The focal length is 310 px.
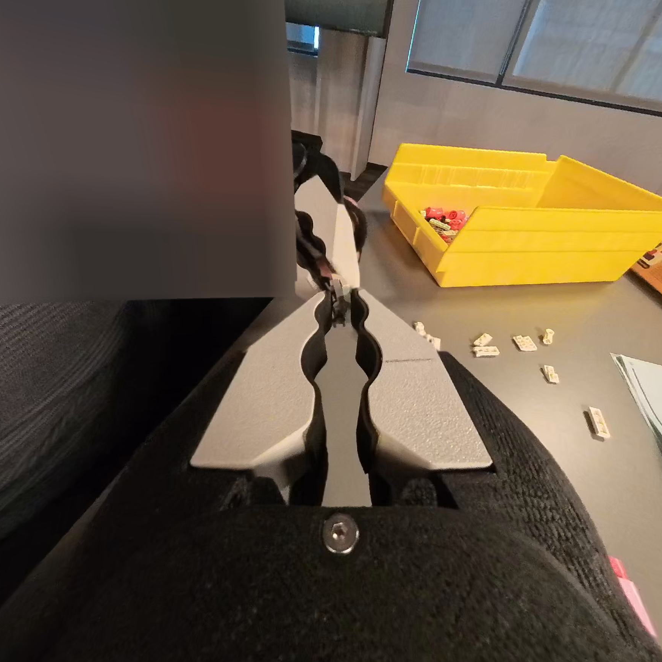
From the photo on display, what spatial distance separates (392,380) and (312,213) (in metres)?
0.135

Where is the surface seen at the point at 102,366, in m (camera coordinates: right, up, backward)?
(-0.181, -0.028, -0.252)

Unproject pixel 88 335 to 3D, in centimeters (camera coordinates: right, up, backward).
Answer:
(-17.8, -0.2, -23.4)

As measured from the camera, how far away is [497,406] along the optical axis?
76 mm

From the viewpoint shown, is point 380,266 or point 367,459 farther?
point 380,266

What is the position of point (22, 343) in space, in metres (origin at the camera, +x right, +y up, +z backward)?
(-0.180, -0.007, -0.187)

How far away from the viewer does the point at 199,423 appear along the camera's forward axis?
0.076 metres

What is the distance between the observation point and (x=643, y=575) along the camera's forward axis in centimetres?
16.7

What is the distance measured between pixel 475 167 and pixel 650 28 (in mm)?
2818

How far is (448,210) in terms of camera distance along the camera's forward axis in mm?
479

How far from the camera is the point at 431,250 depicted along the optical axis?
1.081 ft

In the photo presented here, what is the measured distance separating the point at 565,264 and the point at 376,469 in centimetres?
39.8

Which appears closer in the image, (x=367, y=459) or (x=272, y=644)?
(x=272, y=644)

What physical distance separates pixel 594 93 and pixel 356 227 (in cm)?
310.0

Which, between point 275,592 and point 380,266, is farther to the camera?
point 380,266

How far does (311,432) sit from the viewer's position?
0.073 meters

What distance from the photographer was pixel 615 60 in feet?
6.303

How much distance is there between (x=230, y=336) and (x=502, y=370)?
0.286 m

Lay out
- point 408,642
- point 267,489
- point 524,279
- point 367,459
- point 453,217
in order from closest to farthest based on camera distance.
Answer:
1. point 408,642
2. point 267,489
3. point 367,459
4. point 524,279
5. point 453,217

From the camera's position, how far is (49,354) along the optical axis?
0.206 m

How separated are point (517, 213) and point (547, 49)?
9.403ft

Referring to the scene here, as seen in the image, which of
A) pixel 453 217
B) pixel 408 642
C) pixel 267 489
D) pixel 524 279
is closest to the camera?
pixel 408 642

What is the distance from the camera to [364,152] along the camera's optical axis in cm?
263.2
